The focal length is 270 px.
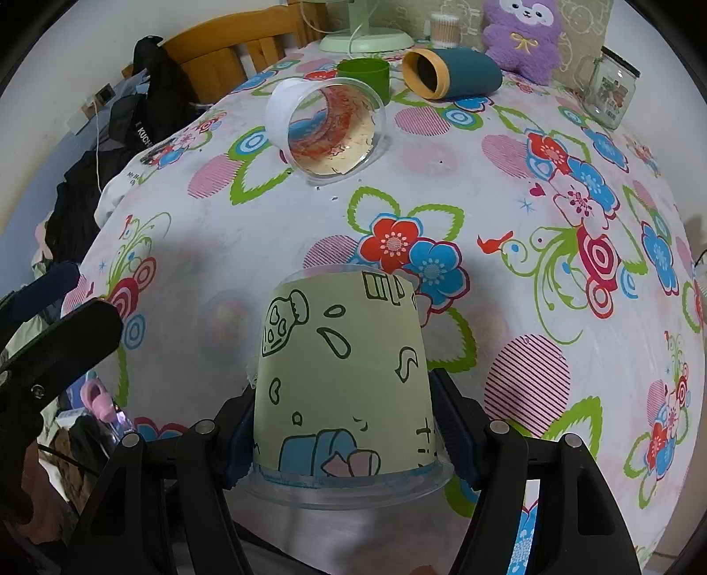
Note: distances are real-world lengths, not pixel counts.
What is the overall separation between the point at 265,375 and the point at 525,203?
7.98 inches

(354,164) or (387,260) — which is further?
(354,164)

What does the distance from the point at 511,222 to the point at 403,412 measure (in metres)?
0.157

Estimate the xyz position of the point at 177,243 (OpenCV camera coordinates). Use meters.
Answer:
(-0.140, -0.047, 0.183)

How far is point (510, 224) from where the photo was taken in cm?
15.8

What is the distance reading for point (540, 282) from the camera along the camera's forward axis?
14.2cm

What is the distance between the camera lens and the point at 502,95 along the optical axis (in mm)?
230

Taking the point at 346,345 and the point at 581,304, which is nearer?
the point at 346,345

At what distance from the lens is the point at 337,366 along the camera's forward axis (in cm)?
6.9

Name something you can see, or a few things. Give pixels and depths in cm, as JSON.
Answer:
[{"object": "white sleeve", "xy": [326, 128], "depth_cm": 20.1}, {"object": "small green cup", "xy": [365, 73], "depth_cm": 18.2}, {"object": "pale green cartoon-printed sleeve", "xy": [344, 375], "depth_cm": 6.8}]

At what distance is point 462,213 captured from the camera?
164 mm

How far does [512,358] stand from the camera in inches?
5.04

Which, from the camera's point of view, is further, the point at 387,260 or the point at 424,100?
the point at 424,100

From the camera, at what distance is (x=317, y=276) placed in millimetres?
80

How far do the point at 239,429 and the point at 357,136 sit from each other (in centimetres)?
20.5

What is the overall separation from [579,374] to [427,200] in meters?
0.152

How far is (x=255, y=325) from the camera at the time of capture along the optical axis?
15.0 cm

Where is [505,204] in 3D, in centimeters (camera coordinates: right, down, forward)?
(11.1, -7.1, 16.5)
